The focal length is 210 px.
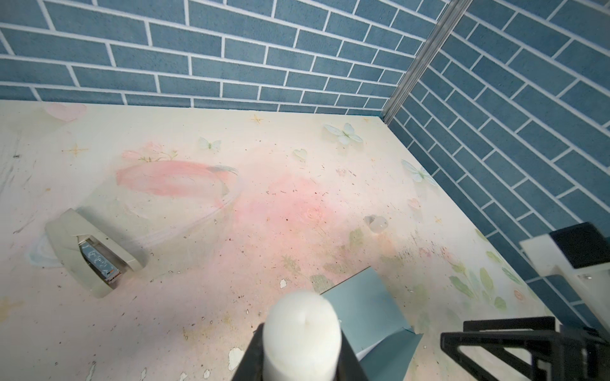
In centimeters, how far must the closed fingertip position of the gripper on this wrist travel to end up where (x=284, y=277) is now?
22.9

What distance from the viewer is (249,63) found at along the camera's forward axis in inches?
18.49

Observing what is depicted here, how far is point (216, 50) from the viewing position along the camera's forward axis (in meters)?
0.427

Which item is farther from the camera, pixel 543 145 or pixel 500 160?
pixel 500 160

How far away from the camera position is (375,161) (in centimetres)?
57.3

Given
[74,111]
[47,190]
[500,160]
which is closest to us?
[47,190]

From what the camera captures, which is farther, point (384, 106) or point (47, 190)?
point (384, 106)

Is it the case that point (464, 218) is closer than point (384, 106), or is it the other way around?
point (464, 218)

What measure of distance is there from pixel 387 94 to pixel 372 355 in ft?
2.339

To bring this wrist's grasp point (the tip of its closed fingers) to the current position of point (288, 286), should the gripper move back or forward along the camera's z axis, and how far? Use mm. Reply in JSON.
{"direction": "forward", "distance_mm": 217}

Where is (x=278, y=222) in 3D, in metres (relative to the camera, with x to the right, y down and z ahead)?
(-0.033, 0.024, 0.370)

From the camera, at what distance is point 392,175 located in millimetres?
562

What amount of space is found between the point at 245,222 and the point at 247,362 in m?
0.288

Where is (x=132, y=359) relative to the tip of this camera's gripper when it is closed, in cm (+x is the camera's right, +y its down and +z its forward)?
(-16.9, 9.4, 12.6)

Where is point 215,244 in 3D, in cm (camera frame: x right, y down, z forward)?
(-12.0, 5.0, 31.4)

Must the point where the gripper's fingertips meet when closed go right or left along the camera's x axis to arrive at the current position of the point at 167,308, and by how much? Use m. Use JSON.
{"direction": "left", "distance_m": 0.152}

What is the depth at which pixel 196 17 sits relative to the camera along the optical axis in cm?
37.7

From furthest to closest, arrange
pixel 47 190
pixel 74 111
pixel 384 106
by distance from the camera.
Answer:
pixel 384 106 → pixel 74 111 → pixel 47 190

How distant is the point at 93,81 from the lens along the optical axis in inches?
15.32

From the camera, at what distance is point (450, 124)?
0.617 meters

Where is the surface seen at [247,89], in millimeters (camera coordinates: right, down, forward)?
(-118, -266, 514)

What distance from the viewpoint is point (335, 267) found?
35.3 centimetres

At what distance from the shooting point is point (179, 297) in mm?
263

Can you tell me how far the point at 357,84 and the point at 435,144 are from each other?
298 millimetres

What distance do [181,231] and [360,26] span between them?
1.861ft

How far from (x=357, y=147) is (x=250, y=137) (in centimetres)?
29.3

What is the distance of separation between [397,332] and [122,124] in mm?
567
